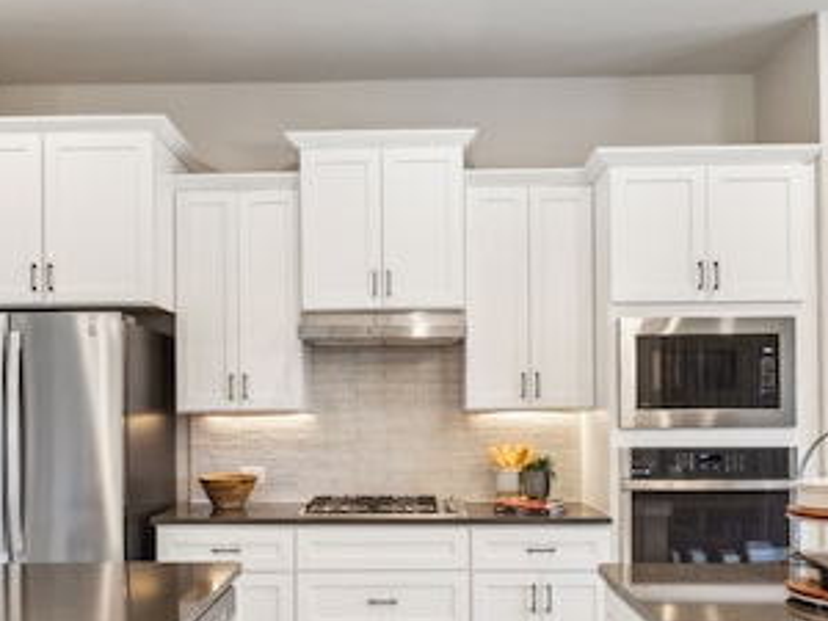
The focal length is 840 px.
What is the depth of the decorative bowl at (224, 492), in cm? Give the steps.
Endpoints: (197, 479), (258, 479)
True span ≈ 28.1 cm
Span in the image = 258 − 197 = 61 px
Distance = focal length × true span / span in the image = 840 × 28.1 / 61 = 387.0 cm
